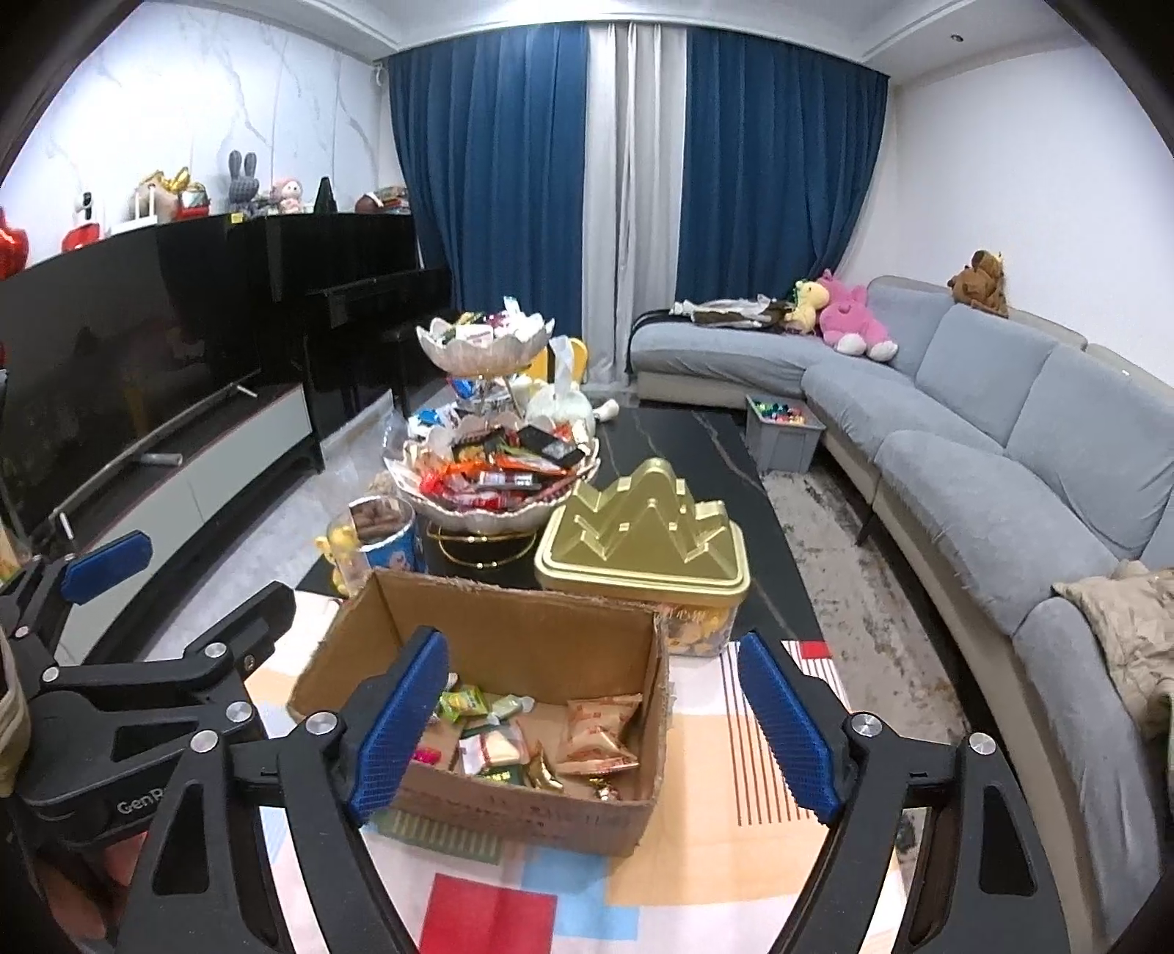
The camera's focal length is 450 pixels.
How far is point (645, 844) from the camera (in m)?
0.288
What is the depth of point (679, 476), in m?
0.807
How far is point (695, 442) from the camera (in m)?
0.934
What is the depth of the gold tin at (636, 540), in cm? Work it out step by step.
True size ≈ 19.3 cm
Endpoints: (566, 505), (746, 595)
Apparent size = √((746 − 566)² + (595 − 505)²) = 201 px
Distance from the camera = focal length × true size ÷ apparent size = 450 × 19.3 ÷ 201 = 43.2 cm
